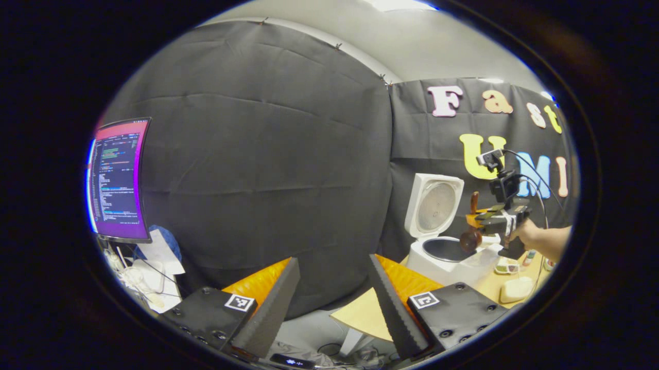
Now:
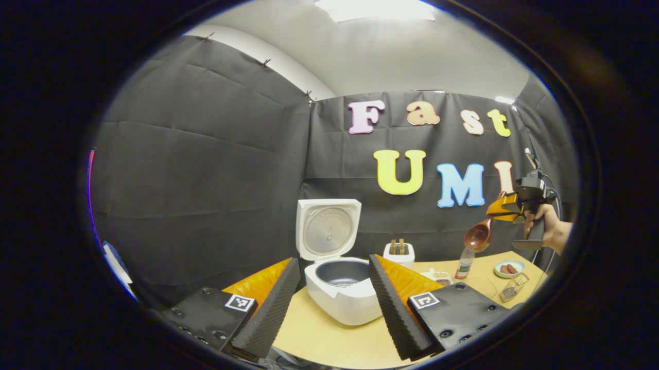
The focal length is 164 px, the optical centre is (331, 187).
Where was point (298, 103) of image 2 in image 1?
[376, 85]
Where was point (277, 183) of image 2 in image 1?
[368, 161]
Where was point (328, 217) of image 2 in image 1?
[438, 192]
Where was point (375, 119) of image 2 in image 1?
[456, 104]
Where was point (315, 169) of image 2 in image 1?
[402, 149]
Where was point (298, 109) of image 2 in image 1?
[377, 91]
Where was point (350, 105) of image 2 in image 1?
[429, 88]
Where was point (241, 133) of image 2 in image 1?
[332, 110]
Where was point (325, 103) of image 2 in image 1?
[403, 86]
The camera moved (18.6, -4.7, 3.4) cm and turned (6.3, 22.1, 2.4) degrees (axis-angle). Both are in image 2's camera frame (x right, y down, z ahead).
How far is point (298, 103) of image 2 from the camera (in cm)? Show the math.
Match in image 1: (376, 85)
Lens distortion: too large to triangulate
Depth by eye: about 129.4 cm
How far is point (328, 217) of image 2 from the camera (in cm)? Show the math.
Match in image 1: (438, 192)
Lens distortion: too large to triangulate
Depth by eye: about 58.6 cm
